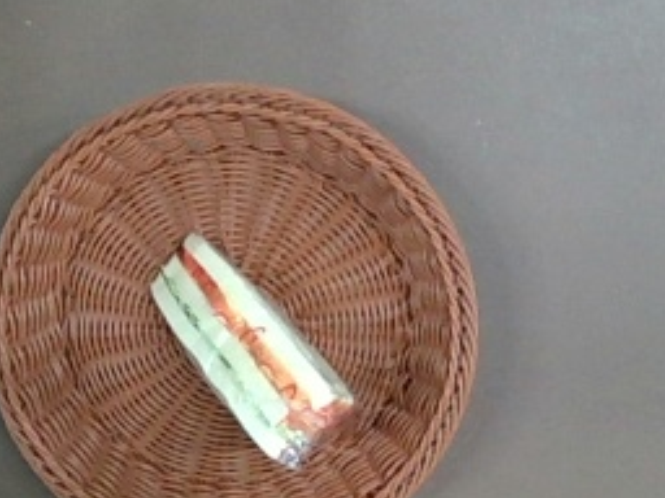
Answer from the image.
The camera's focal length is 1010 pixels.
Measured in 3D, the distance from the surface at (492,322) to the surface at (6,118) is 0.33m.
Seen from the camera, the surface at (632,496) lies at a depth of 0.67m.
Along the camera's viewing axis, the surface at (567,488) is 0.67m out.
